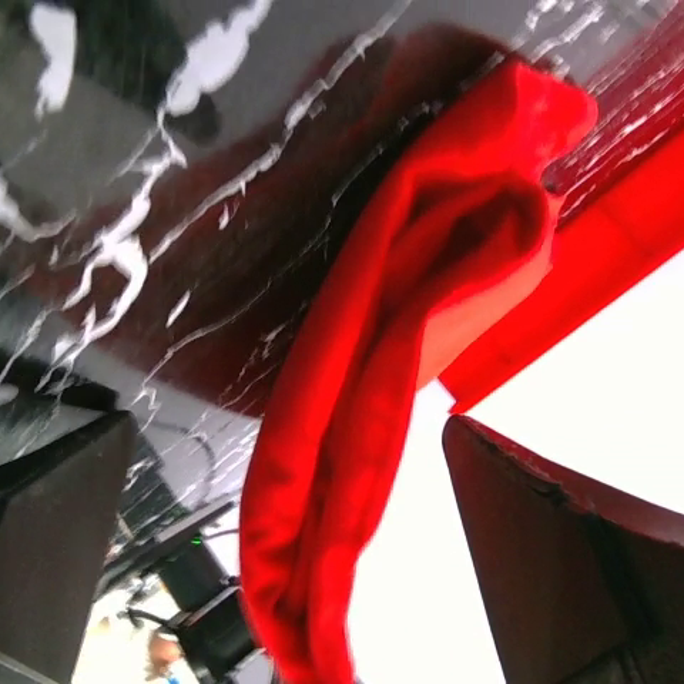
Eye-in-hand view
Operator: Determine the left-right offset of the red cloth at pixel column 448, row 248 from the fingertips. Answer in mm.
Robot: Should be 36 millimeters to the right.
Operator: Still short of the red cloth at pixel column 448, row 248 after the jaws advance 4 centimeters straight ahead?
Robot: no
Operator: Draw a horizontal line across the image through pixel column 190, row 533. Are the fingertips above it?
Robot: Yes.
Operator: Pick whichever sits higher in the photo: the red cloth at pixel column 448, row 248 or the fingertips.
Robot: The red cloth at pixel column 448, row 248 is higher in the photo.
